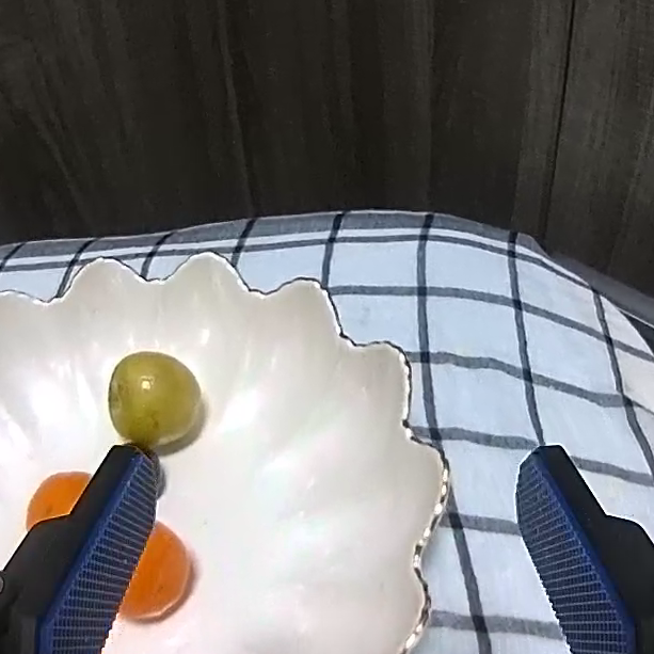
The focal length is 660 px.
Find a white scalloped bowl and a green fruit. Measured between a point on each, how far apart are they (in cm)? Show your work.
White scalloped bowl: pixel (305, 501), depth ≈ 29.8 cm
Green fruit: pixel (152, 391), depth ≈ 30.3 cm
Difference across the image ≈ 9.0 cm
Depth difference = 30.3 − 29.8 = 0.5 cm
Straight-line distance = √(difference across the image² + depth difference²) = √(9.0² + 0.5²) = 9.0 cm
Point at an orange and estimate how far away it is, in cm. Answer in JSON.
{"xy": [163, 574], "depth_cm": 24.1}
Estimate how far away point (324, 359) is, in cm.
31.7
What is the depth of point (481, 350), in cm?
37.1
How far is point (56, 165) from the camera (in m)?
0.59
